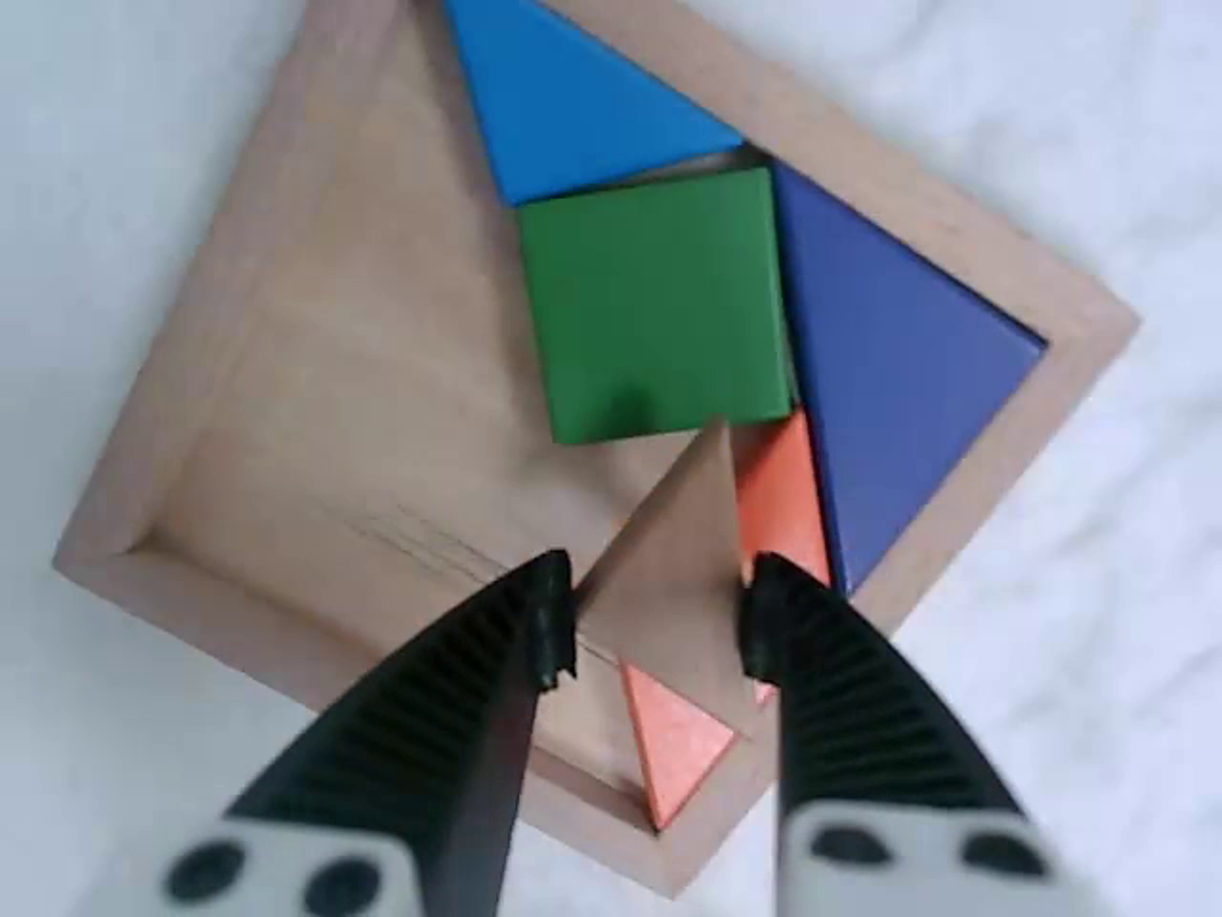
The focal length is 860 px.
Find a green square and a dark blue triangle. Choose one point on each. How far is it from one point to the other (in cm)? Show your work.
Green square: pixel (652, 277), depth: about 11.5 cm
Dark blue triangle: pixel (909, 362), depth: about 12.0 cm
Offset in the image plane: about 3.8 cm
Depth offset = 12.0 - 11.5 = 0.5 cm
Total distance = sqrt(offset in the image plane^2 + depth offset^2) = sqrt(3.8^2 + 0.5^2) = 3.8 cm
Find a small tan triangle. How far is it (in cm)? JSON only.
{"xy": [659, 593], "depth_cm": 11.1}
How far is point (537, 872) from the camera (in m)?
0.16
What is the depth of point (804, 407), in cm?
12.3
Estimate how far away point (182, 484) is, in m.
0.13
